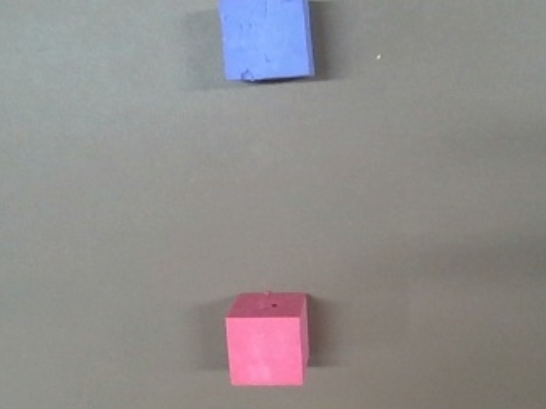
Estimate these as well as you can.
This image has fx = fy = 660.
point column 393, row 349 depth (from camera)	22.3 in.
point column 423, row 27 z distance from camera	20.3 in.
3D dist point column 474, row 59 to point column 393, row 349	9.9 in.
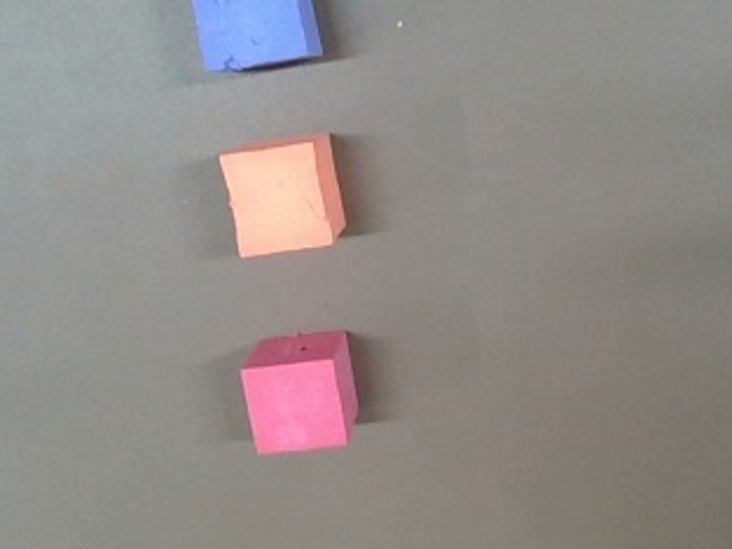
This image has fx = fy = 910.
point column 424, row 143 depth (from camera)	23.3 in.
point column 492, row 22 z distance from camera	22.4 in.
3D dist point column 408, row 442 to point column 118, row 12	13.6 in.
